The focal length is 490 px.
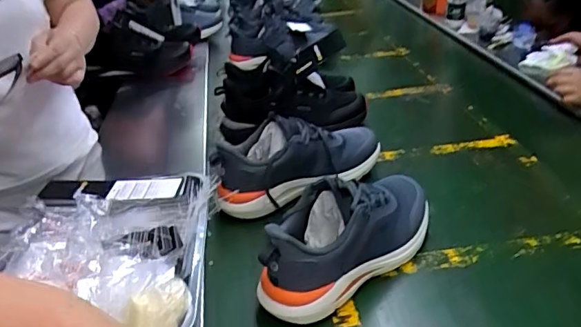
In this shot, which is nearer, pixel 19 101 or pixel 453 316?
pixel 453 316

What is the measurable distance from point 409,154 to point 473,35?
2.544ft

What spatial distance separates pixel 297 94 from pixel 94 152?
43.9 centimetres

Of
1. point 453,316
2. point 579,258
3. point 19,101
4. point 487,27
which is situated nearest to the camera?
point 453,316

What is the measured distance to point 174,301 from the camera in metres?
0.54

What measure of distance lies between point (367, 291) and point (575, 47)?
3.429 feet

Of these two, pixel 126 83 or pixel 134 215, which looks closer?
pixel 134 215

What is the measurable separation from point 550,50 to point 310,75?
2.242 feet

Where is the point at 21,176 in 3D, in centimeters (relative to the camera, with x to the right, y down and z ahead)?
(-45.5, 2.2, 83.1)

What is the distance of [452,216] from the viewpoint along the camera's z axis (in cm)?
81.6

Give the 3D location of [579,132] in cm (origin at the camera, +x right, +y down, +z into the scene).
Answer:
(59.2, -6.3, 100.6)

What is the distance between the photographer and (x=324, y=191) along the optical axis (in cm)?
64.0

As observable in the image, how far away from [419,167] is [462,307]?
1.074 ft

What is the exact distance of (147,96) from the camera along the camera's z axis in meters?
1.39

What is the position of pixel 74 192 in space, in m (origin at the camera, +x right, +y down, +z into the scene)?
(-0.319, 0.042, 0.727)

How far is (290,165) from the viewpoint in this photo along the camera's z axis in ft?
2.65

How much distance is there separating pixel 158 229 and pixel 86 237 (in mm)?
94

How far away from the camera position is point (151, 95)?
1.40 meters

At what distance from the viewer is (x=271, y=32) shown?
1439 millimetres

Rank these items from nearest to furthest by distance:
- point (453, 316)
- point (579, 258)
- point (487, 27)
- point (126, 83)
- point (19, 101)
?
point (453, 316) < point (579, 258) < point (19, 101) < point (126, 83) < point (487, 27)

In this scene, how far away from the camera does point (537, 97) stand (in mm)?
1058

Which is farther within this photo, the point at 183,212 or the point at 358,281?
the point at 183,212

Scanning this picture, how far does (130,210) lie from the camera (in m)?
0.72
